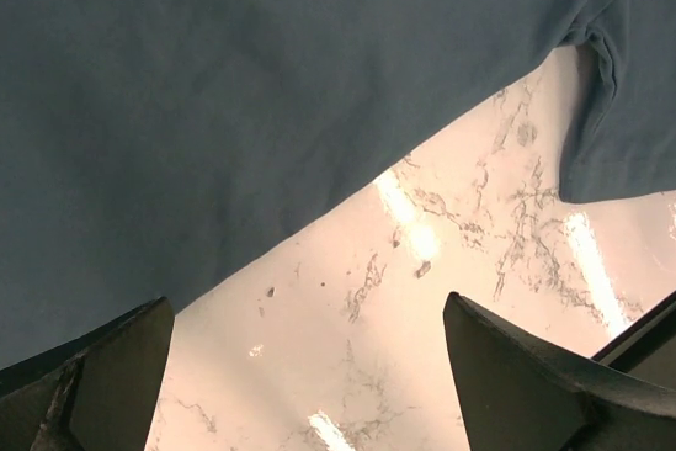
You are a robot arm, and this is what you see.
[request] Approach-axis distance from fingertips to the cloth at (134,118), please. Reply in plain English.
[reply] The remaining forward travel before the fingers are even with the cloth at (134,118) is 9.4 cm.
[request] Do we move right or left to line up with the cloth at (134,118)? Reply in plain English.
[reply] Measured against the claw, the cloth at (134,118) lies left.
